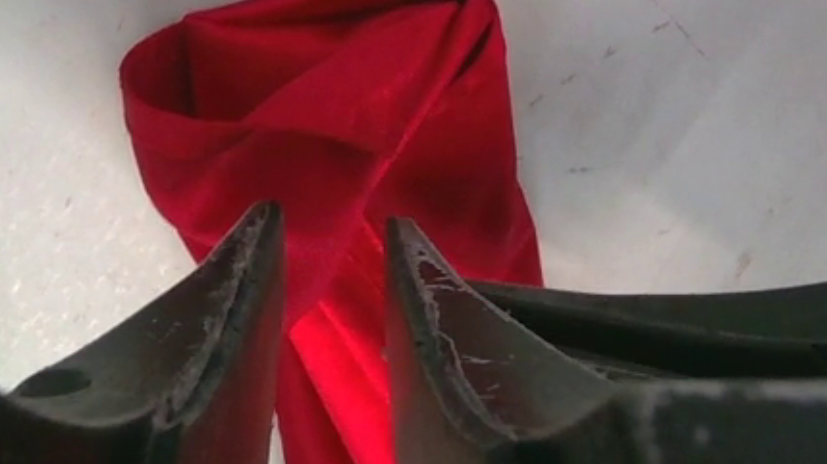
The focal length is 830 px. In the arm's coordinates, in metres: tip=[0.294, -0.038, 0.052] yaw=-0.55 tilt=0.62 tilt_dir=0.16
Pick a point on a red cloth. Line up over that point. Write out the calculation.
Red cloth: pixel (319, 93)
Going straight down, the gripper lands at: (287, 188)
Error right in the image ≈ 0.012 m
Error up in the image ≈ 0.015 m
Image right, in the arm's axes = (cos(yaw), sin(yaw)) = (cos(-0.55), sin(-0.55)) = (0.853, -0.523)
Image up, in the arm's axes = (-sin(yaw), cos(yaw)) = (0.523, 0.853)
Move = error right × image right + error up × image up = 0.012 × (0.853, -0.523) + 0.015 × (0.523, 0.853) = (0.018, 0.007) m
New position = tip + move = (0.294, -0.038) + (0.018, 0.007) = (0.312, -0.031) m
Distance to move = √(0.018² + 0.007²) = 0.019 m
Lined up before moving (within 0.02 m)? 0.019 < 0.02, so yes
